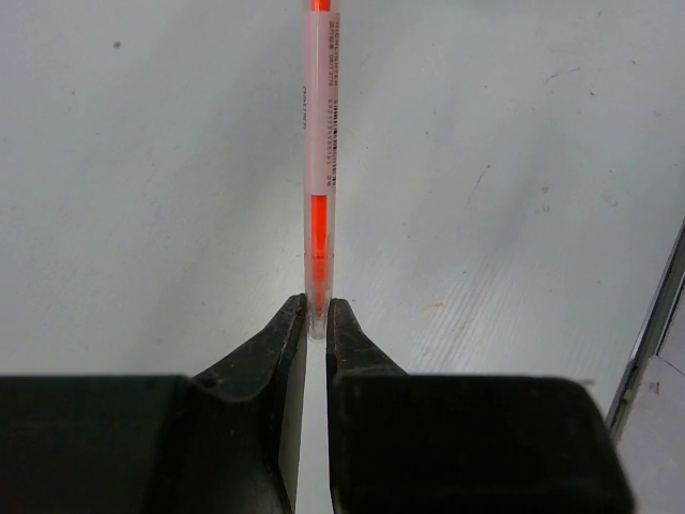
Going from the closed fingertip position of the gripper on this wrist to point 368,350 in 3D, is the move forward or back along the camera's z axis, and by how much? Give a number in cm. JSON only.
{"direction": "back", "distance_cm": 5.3}

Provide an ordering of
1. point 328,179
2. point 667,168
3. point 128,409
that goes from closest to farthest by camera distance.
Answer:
point 128,409 < point 328,179 < point 667,168

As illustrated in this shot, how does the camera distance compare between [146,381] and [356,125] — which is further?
[356,125]

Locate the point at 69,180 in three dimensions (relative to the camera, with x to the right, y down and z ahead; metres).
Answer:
(-0.210, -0.064, 0.329)

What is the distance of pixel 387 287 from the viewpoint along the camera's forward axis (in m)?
0.314

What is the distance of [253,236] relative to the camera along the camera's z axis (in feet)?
1.053

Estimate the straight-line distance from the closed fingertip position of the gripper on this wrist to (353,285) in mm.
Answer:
165

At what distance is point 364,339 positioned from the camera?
10.3 cm

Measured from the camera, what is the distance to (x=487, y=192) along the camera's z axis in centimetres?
33.1

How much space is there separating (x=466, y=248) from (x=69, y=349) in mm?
302

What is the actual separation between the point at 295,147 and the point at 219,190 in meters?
0.069

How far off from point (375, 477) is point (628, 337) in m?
0.354

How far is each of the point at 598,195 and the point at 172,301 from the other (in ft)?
1.119

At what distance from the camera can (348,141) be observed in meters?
0.340

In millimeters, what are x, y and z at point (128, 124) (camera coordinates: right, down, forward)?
(-168, -111, 340)

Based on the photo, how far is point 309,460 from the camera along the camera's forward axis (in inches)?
11.21

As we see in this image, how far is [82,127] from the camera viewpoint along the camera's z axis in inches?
13.36

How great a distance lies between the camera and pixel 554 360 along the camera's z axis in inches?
11.93

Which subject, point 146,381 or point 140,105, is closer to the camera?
point 146,381

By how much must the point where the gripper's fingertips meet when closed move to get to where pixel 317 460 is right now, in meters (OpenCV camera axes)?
(-0.006, 0.120, 0.136)

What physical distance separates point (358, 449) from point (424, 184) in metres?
0.318

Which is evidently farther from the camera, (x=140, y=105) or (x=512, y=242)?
(x=140, y=105)

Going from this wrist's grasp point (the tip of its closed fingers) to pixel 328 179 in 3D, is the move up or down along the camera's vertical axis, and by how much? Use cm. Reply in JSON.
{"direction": "up", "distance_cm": 4.2}

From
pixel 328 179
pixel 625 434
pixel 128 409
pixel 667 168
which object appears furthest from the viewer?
pixel 667 168

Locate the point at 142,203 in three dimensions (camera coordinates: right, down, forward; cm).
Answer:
(-14.9, -4.4, 32.6)

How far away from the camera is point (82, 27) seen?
361 millimetres

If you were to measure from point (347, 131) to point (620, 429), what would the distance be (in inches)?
11.75
